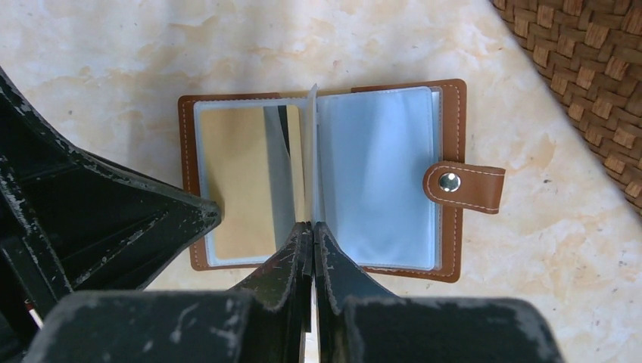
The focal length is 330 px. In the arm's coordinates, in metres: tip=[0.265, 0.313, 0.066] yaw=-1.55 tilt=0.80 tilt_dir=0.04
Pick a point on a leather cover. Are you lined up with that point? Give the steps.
Leather cover: pixel (453, 86)
Going straight down, the gripper lands at: (315, 211)
Error right in the picture ≈ 0.068 m
Error up in the picture ≈ 0.068 m
Picture right, in the arm's axes = (cos(yaw), sin(yaw)) = (cos(-1.55), sin(-1.55)) = (0.021, -1.000)
Picture up, in the arm's axes = (-sin(yaw), cos(yaw)) = (1.000, 0.021)
Move = error right × picture right + error up × picture up = 0.068 × (0.021, -1.000) + 0.068 × (1.000, 0.021) = (0.069, -0.067) m
New position = tip + move = (0.265, 0.313) + (0.069, -0.067) = (0.334, 0.246) m
Length of the move = √(0.069² + (-0.067)²) = 0.096 m
Lined up (within 0.02 m)? 0.096 ≥ 0.02, so no
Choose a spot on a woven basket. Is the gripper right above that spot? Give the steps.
Woven basket: pixel (576, 34)
Going straight down, the gripper lands at: (315, 211)
Error right in the picture ≈ 0.119 m
Error up in the picture ≈ 0.089 m
Picture right, in the arm's axes = (cos(yaw), sin(yaw)) = (cos(-1.55), sin(-1.55)) = (0.021, -1.000)
Picture up, in the arm's axes = (-sin(yaw), cos(yaw)) = (1.000, 0.021)
Move = error right × picture right + error up × picture up = 0.119 × (0.021, -1.000) + 0.089 × (1.000, 0.021) = (0.091, -0.117) m
New position = tip + move = (0.265, 0.313) + (0.091, -0.117) = (0.356, 0.196) m
Length of the move = √(0.091² + (-0.117)²) = 0.148 m
Lined up (within 0.02 m)? 0.148 ≥ 0.02, so no
